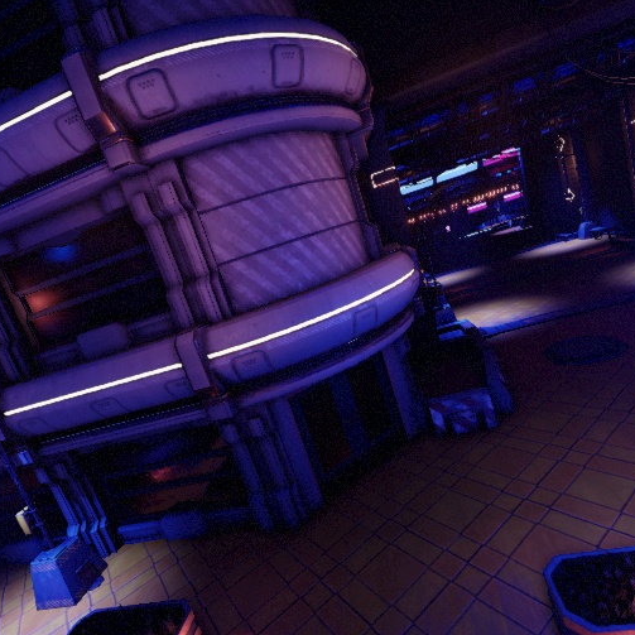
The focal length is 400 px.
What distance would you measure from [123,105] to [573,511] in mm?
9868

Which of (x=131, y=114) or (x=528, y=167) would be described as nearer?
(x=131, y=114)

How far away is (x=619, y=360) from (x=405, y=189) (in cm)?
4036

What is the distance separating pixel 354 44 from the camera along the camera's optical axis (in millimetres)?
9264

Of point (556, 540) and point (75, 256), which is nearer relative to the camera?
point (556, 540)

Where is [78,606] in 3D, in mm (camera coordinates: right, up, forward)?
(-4988, -6044, 8099)

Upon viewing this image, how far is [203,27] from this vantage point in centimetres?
643

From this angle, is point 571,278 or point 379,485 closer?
point 379,485

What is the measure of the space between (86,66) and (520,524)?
33.2ft

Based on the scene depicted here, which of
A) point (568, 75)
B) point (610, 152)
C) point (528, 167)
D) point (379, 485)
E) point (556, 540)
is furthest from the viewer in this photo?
point (528, 167)

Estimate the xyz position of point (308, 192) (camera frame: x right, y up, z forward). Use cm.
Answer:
(-19, 249, 822)

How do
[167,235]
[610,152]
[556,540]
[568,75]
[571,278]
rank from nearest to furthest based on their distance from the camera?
[556,540] → [167,235] → [568,75] → [571,278] → [610,152]

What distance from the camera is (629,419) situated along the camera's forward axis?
338 inches

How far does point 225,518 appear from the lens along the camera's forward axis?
9136 millimetres

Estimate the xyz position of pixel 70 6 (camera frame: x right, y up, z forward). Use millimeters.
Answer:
(-4187, 5224, 6930)

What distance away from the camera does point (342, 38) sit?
8179 millimetres

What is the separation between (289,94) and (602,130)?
89.0ft

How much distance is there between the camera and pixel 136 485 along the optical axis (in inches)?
378

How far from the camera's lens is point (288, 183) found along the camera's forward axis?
7.96 metres

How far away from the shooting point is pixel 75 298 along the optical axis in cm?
861

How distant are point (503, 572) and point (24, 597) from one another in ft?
33.9

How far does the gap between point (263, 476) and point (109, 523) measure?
4.35 m

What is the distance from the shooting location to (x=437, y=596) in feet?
19.6
